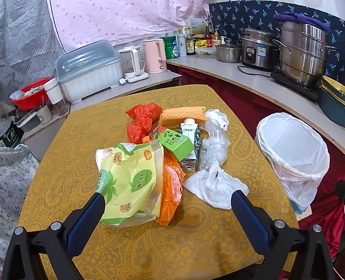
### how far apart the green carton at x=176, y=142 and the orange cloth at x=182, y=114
11.0 cm.

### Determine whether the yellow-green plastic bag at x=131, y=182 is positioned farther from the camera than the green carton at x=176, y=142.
No.

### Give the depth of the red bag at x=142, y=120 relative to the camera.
39.9 cm.

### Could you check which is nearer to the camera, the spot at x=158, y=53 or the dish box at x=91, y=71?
The dish box at x=91, y=71.

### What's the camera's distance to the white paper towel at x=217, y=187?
25.9 cm.

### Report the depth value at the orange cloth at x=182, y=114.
37.1 cm.

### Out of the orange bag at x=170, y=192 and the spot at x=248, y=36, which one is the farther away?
The spot at x=248, y=36.

